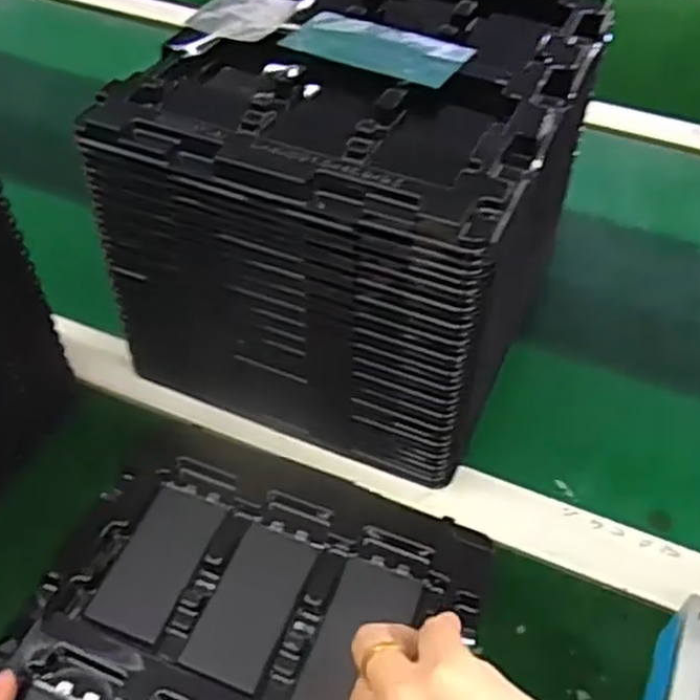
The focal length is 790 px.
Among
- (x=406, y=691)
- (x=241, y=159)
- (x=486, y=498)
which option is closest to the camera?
(x=406, y=691)

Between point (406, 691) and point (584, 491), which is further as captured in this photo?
point (584, 491)

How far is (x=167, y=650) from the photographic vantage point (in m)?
0.398

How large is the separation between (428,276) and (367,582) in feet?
0.556

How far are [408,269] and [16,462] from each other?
0.260 meters

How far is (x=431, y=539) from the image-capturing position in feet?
1.427

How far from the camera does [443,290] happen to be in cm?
36.7

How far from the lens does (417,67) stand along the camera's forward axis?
0.429m

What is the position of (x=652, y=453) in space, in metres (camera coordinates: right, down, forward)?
(0.186, 0.063, 0.489)

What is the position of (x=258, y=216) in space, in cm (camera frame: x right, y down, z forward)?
(-4.4, -6.4, 38.0)

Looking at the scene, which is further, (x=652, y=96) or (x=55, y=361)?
(x=652, y=96)

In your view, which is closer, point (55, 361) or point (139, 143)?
point (139, 143)

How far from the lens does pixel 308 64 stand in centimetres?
43.7

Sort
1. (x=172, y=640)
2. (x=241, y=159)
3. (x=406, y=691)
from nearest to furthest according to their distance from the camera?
(x=406, y=691) → (x=241, y=159) → (x=172, y=640)

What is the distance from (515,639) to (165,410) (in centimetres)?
24.2

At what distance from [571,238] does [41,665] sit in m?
0.478

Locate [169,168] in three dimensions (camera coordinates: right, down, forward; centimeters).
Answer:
(-8.7, -8.8, 38.0)

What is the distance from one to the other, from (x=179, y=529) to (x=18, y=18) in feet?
2.276

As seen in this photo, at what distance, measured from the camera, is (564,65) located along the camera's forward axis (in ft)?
1.423

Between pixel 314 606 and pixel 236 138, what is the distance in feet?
0.783

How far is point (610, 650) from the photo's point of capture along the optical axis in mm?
404

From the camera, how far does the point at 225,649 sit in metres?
0.400

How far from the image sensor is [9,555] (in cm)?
43.1
